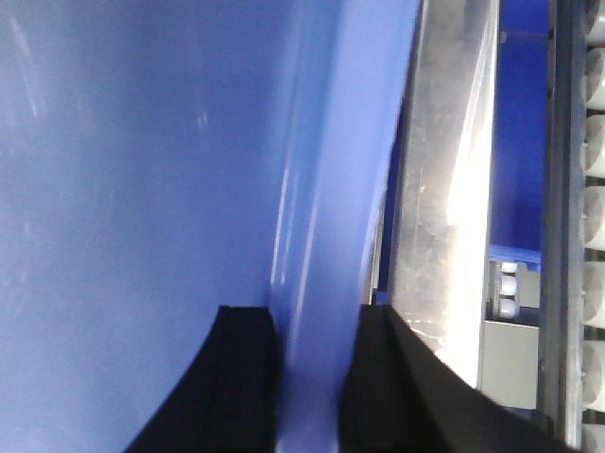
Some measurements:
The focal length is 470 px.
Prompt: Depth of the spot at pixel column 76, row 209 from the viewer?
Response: I'd estimate 0.174 metres.

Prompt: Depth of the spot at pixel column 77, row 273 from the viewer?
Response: I'd estimate 0.174 metres.

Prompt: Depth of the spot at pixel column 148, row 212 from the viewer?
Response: I'd estimate 0.174 metres.

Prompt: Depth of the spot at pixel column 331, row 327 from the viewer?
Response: I'd estimate 0.091 metres.

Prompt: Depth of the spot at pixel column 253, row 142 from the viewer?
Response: I'd estimate 0.176 metres.

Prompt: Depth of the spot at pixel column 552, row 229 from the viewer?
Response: I'd estimate 0.256 metres.

